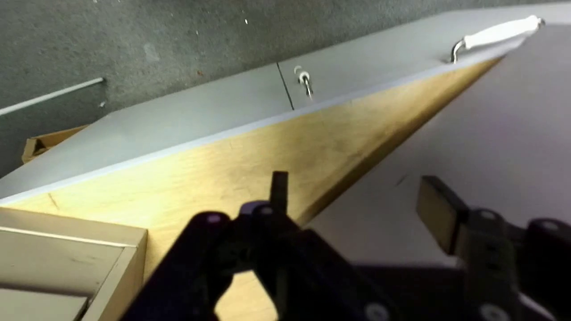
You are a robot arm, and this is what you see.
depth of the spot at (x=471, y=74):
40.4cm
the spot at (x=445, y=82) depth (from camera):
40.6cm
spatial distance the spot at (x=471, y=74) to the spot at (x=445, y=82):
3.2cm
